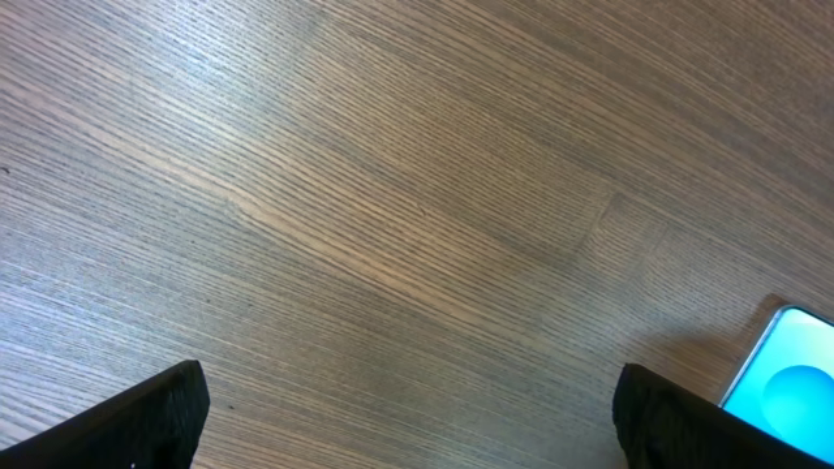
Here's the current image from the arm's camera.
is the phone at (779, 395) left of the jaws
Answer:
no
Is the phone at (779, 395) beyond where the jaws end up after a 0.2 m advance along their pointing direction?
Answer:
no
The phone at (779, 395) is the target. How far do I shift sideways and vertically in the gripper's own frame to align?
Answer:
right: 0.209 m and down: 0.116 m
